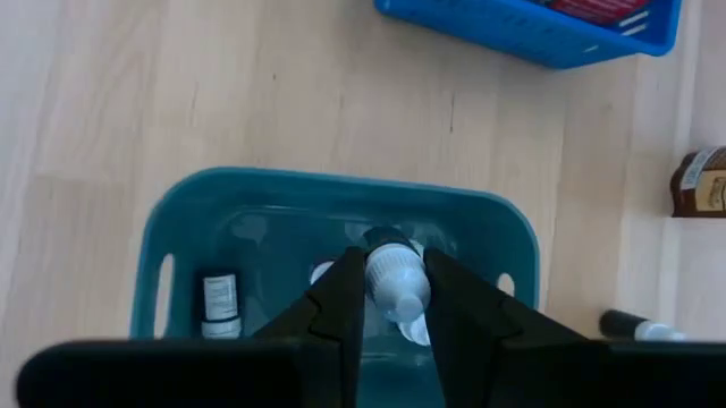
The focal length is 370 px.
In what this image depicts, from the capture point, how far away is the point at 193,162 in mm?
189

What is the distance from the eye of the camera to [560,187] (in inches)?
8.89

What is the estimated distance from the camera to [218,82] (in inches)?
7.57

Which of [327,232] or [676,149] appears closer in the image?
[327,232]

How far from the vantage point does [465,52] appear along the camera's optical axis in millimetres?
217

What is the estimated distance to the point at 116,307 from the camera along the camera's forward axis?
0.592ft

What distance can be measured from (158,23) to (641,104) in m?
0.293

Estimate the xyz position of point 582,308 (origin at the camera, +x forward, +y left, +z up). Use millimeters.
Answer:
(226, -137, -66)

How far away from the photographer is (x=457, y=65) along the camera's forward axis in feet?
0.709

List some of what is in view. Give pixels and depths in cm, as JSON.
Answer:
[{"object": "small white-capped bottle", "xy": [396, 281], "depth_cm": 8.7}, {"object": "grey-blue tray", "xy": [170, 245], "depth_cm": 14.5}]

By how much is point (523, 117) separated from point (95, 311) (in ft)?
0.836

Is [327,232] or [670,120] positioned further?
[670,120]

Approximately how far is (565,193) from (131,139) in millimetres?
246

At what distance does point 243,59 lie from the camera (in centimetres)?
19.5

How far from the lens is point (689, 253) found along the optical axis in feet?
0.789

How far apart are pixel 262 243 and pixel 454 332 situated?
134mm

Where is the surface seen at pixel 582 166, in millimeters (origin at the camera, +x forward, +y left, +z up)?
(229, -139, 22)
